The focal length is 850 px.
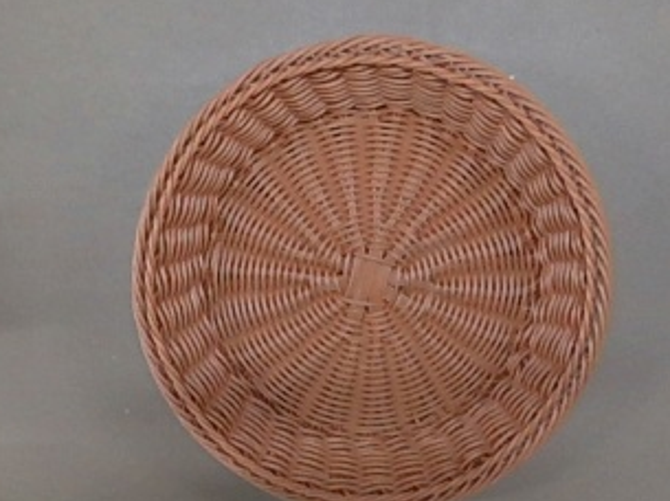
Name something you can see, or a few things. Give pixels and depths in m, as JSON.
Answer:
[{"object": "bare basket", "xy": [370, 275], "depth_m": 0.564}]

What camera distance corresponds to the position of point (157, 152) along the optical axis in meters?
0.58

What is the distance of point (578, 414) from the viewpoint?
0.58 meters

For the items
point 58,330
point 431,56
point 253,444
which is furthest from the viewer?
point 58,330

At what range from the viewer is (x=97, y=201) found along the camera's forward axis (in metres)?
0.58

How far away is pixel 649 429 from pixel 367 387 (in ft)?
0.65

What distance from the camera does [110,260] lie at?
58.4cm

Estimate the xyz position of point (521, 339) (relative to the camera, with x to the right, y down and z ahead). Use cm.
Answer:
(12.3, 5.9, 55.8)

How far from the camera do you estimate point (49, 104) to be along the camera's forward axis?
0.58 metres

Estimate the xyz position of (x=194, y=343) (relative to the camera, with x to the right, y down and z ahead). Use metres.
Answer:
(-0.093, 0.062, 0.560)

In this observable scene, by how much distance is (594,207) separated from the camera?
0.51m

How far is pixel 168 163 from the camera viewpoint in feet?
1.72

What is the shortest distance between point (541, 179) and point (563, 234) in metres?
0.04

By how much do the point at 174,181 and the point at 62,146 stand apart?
0.10 meters

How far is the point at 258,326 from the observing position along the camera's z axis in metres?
0.57

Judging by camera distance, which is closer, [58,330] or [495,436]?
[495,436]

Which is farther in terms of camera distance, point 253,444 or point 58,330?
point 58,330

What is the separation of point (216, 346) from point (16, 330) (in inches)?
5.63
